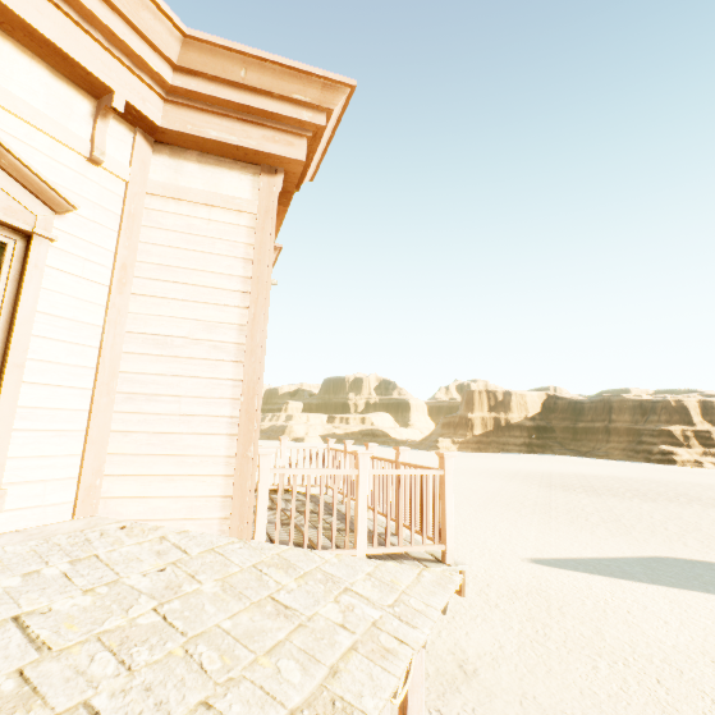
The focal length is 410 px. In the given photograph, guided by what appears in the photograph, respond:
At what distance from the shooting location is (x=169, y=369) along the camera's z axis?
339 centimetres

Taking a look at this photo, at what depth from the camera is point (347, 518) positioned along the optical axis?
3845 mm

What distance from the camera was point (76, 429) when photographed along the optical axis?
2947 millimetres

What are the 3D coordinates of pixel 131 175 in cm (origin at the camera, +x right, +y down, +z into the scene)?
(-195, -156, 336)

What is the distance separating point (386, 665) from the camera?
242 centimetres

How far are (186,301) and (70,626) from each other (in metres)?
2.36

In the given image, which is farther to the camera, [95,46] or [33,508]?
[95,46]

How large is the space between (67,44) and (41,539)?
3.38 m

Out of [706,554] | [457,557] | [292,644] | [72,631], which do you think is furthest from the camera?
[706,554]

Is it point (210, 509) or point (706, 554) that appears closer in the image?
point (210, 509)

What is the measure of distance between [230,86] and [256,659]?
169 inches

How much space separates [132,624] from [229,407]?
66.5 inches

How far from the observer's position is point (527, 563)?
15943 millimetres

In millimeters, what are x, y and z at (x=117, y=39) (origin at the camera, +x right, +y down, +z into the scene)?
(-1845, -2440, 2954)

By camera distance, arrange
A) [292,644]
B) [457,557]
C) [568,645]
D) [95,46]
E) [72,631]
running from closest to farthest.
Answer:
[72,631]
[292,644]
[95,46]
[568,645]
[457,557]

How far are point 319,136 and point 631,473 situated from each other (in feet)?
227

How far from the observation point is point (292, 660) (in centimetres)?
223

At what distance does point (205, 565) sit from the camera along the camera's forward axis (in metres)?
2.85

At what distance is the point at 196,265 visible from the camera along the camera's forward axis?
3.58m

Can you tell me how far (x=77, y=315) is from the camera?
2.97m

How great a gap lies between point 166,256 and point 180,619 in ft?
8.97

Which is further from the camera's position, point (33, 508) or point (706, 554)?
point (706, 554)

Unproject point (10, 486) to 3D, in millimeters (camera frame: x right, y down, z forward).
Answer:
(-2232, 823, 2571)
